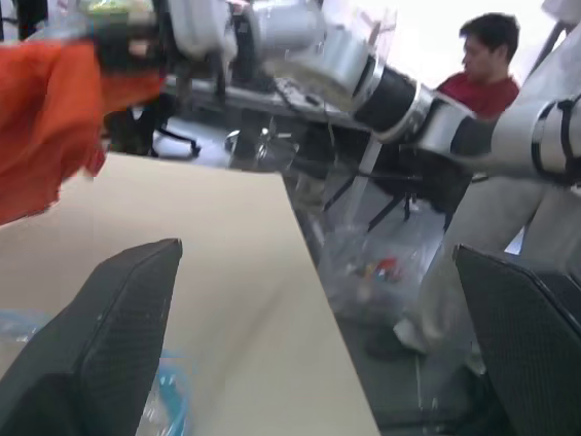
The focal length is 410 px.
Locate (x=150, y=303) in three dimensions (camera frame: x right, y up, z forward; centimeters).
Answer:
(-2.7, -1.7, 7.9)

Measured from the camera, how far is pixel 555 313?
66 millimetres

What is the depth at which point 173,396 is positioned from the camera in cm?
30.0

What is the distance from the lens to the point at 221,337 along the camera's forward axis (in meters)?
0.368

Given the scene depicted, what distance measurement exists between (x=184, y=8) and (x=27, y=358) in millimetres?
275

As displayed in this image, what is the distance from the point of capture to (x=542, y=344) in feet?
0.226

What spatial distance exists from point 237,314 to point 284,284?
0.247 ft

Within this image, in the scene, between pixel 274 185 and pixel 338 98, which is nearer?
pixel 338 98

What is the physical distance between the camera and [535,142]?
35.5 cm

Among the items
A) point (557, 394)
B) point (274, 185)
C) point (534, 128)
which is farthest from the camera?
point (274, 185)

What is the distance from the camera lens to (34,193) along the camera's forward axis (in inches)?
12.39

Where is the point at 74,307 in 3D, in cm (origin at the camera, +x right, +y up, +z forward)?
(-3.5, -1.4, 6.4)

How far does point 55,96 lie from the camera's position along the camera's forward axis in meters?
0.259

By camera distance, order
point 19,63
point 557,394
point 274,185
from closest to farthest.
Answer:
point 557,394
point 19,63
point 274,185

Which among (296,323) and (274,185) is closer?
(296,323)

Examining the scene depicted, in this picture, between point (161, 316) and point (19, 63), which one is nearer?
point (161, 316)

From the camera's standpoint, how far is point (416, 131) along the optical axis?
16.75 inches

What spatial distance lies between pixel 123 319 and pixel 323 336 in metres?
0.357

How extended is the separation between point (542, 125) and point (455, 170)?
94 millimetres

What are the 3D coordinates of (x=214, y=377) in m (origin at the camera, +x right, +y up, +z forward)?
(-0.062, -0.131, 0.328)

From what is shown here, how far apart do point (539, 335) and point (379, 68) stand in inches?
14.49

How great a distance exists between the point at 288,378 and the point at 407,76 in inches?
12.41

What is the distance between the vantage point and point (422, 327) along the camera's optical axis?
1182 mm
